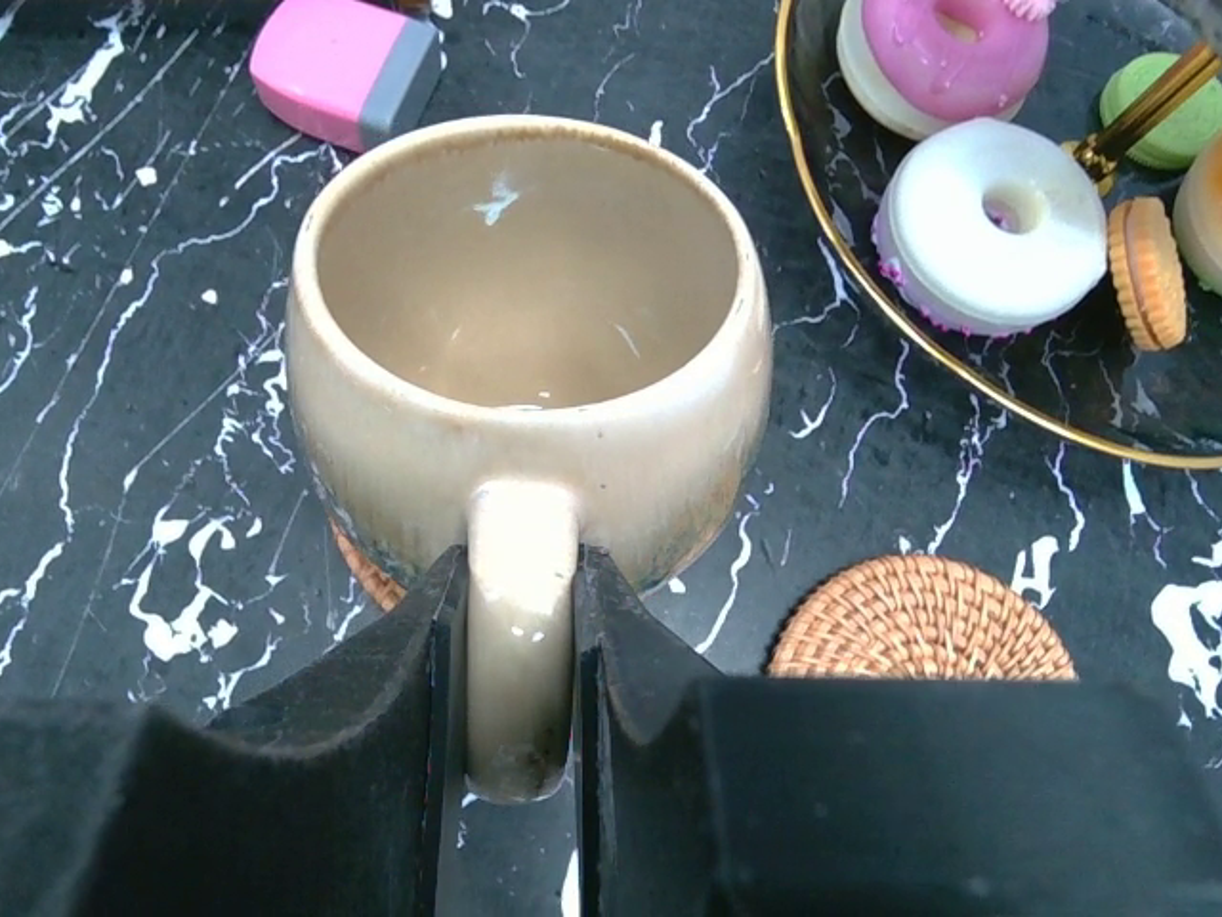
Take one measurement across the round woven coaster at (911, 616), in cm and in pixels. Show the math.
Actual span ≈ 7.7 cm
Opposite edges: (796, 615), (1044, 619)
Span in the image = √((1044 - 796)² + (619 - 615)²) = 248 px
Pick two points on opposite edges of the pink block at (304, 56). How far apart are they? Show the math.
Actual span ≈ 4.0 cm
Opposite edges: (258, 40), (373, 81)
Span in the image = √((373 - 258)² + (81 - 40)²) = 122 px
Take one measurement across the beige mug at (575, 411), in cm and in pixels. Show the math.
Actual span ≈ 9.0 cm
Opposite edges: (344, 531), (767, 313)
Span in the image = √((767 - 344)² + (531 - 313)²) = 476 px
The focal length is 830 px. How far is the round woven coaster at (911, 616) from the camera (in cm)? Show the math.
Distance from the camera = focal length × actual span / span in the image = 830 × 7.7 / 248 = 25.8 cm
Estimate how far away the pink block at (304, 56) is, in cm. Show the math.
Distance from the camera = focal length × actual span / span in the image = 830 × 4.0 / 122 = 27.2 cm
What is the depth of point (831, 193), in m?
0.284
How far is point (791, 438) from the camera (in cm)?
26.0
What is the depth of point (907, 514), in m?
0.257
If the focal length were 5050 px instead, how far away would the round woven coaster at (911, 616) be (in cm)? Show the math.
Distance from the camera = focal length × actual span / span in the image = 5050 × 7.7 / 248 = 156.8 cm
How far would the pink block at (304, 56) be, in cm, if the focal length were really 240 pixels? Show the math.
Distance from the camera = focal length × actual span / span in the image = 240 × 4.0 / 122 = 7.9 cm
